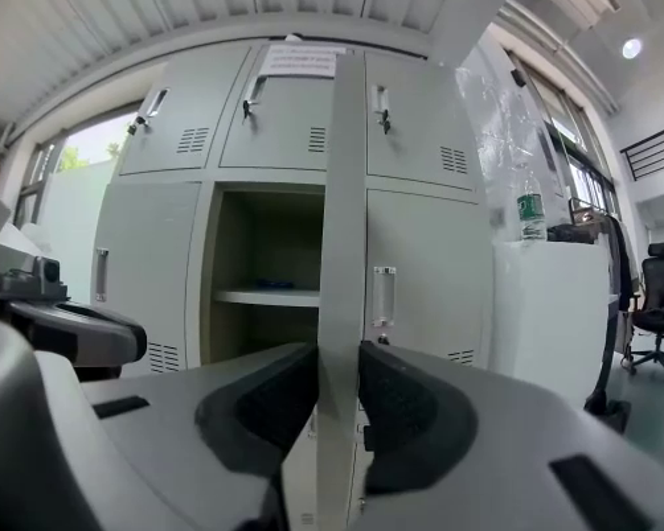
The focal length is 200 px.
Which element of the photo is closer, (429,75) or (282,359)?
(282,359)

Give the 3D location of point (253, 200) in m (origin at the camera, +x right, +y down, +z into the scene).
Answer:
(-0.181, -0.146, 0.424)

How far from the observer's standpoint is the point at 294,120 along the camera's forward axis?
347 millimetres

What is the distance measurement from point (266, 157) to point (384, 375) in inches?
15.34

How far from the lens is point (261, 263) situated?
70.3cm

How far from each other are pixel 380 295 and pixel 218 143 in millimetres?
434

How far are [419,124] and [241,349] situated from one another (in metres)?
0.772

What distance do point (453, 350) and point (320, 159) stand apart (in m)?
0.455

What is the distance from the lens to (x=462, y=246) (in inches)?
14.09

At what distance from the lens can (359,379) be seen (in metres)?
0.106

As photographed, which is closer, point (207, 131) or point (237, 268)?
point (207, 131)

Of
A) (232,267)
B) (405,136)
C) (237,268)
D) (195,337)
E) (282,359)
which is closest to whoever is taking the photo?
(282,359)

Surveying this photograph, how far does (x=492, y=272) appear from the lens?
0.361 m

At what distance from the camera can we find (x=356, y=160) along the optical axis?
0.104m

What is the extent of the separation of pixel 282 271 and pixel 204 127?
50.2 centimetres

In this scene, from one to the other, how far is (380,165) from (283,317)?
606 mm

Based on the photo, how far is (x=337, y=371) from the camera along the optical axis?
107 millimetres

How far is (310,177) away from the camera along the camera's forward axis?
1.127ft

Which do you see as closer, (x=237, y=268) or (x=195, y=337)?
(x=195, y=337)

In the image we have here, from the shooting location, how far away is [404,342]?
33.9 cm

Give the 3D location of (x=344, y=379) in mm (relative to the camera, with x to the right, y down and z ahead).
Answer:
(7, 65, 106)

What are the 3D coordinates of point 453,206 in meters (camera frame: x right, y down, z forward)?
(0.251, -0.118, 0.361)

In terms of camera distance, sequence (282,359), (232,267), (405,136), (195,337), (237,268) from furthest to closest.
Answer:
(237,268) → (232,267) → (405,136) → (195,337) → (282,359)
